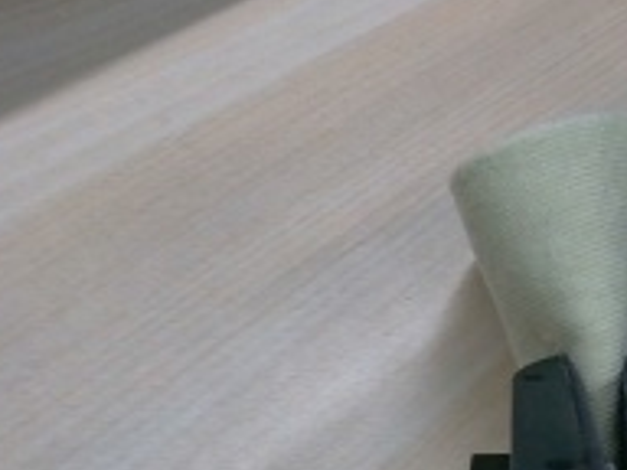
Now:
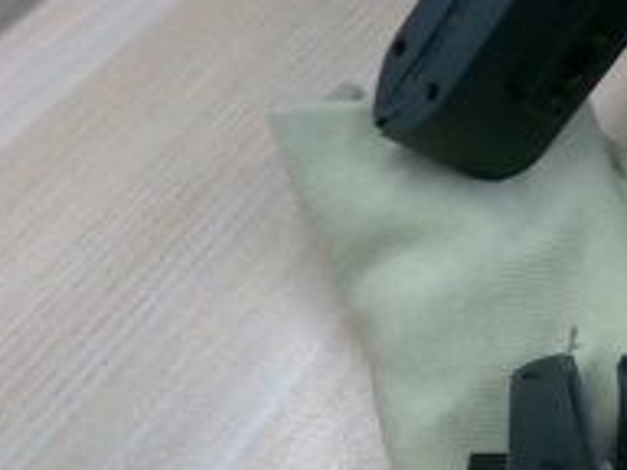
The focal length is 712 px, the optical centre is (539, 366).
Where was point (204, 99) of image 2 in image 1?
[461, 79]
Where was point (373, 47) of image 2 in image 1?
[606, 80]
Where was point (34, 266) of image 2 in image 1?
[299, 178]
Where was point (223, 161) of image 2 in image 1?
[472, 136]
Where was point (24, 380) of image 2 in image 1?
[279, 276]
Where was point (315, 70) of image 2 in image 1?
[557, 82]
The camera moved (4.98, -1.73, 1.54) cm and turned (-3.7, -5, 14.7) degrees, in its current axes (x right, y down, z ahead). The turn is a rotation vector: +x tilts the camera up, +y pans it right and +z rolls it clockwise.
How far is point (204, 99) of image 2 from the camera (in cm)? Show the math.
In image 1: (461, 79)
Lens distortion: small
Corrected for the turn = (461, 79) rotated by (3.7, 5, -14.7) degrees = (444, 50)
Disparity in x = 444 - 204 = 240 px
Pixels from centre = 444 - 539 = -95 px
Depth = (focal length * move right - pixels from centre * move ahead) / disparity = (712 * 4.98 - (-95) * 1.54) / 240 = (3545.76 - (-146.3)) / 240 = 3692.06 / 240 = 15.4 cm
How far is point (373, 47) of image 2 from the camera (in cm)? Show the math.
In image 1: (606, 80)
Lens distortion: small
Corrected for the turn = (606, 80) rotated by (3.7, 5, -14.7) degrees = (588, 7)
Disparity in x = 588 - 373 = 215 px
Pixels from centre = 588 - 539 = 49 px
Depth = (focal length * move right - pixels from centre * move ahead) / disparity = (712 * 4.98 - 49 * 1.54) / 215 = (3545.76 - 75.46) / 215 = 3470.3 / 215 = 16.1 cm
